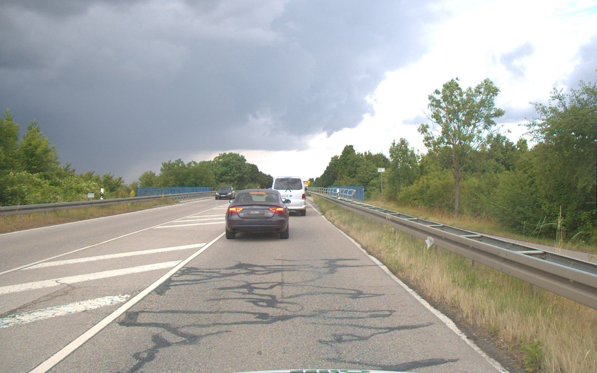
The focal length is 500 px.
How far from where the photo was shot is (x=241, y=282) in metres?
8.03

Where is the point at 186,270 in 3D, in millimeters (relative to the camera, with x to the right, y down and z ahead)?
(-2134, 1509, 9154)

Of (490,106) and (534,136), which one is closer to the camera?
(534,136)

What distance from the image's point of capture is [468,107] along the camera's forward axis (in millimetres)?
22883

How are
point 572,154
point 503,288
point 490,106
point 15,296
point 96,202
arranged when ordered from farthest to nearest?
point 96,202
point 490,106
point 572,154
point 15,296
point 503,288

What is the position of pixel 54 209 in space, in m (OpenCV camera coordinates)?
(-10.24, 1.02, 20.65)

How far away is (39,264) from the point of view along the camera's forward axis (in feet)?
32.3

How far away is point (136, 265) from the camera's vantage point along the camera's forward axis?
9.70 meters

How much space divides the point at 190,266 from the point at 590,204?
39.7ft

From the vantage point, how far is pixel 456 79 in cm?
2461

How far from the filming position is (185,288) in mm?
7553

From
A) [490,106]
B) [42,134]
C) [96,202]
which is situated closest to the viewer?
[490,106]

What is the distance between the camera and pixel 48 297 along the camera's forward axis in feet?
22.7

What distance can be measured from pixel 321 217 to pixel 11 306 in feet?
61.7

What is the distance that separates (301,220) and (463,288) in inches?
636

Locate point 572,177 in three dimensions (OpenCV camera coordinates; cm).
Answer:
(836, -18, 1558)

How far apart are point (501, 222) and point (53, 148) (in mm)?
25616

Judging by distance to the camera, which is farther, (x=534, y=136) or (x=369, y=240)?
(x=534, y=136)

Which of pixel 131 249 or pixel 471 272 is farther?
pixel 131 249

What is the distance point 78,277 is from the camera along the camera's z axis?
8.38 meters

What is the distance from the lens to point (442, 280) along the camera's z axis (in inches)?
287

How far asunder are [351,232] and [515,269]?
982 cm

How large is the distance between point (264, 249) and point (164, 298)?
5.50 meters
